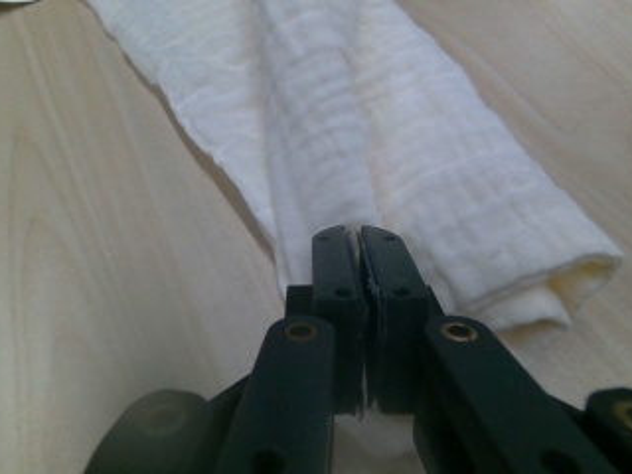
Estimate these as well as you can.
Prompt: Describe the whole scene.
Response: A black two-fingered gripper reaches in from the bottom of the view with its fingers close together. In front of it, a crinkled white cloth with folds lies on a light wood-grain surface.

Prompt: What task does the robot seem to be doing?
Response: Handling or folding a cloth

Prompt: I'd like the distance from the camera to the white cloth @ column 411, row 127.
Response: 11.2 cm

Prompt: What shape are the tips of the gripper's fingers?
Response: Narrow blocks with rounded ends

